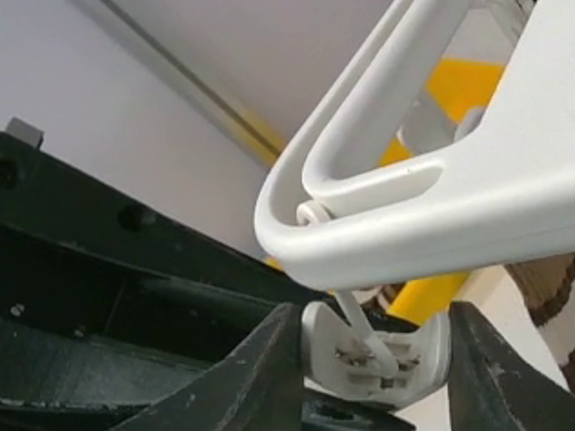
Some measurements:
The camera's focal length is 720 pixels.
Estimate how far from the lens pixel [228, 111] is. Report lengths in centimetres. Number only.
91.6
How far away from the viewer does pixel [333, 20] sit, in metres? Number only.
1.016
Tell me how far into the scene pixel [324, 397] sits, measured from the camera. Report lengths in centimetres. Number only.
16.0
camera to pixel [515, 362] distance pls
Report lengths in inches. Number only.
4.0
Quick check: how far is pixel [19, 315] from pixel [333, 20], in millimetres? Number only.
893
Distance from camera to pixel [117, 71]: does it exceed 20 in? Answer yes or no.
Yes.
